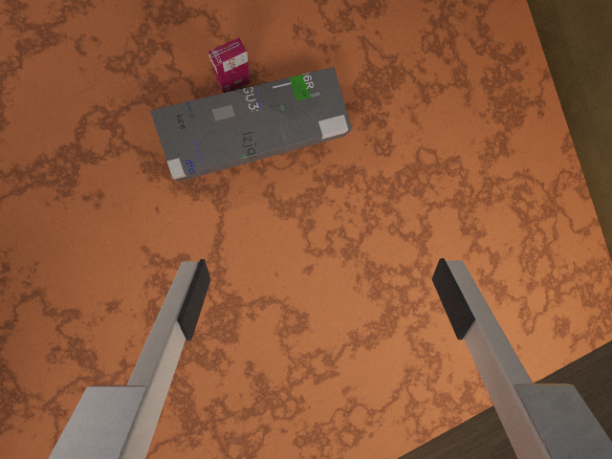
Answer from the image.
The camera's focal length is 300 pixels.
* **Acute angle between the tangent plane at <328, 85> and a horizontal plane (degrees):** 0
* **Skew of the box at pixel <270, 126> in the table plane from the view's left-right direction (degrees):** 17
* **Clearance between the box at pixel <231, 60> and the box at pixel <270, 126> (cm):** 1
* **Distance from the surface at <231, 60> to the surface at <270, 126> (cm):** 7
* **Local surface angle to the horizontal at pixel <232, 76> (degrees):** 90
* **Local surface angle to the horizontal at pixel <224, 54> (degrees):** 0
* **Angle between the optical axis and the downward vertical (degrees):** 9
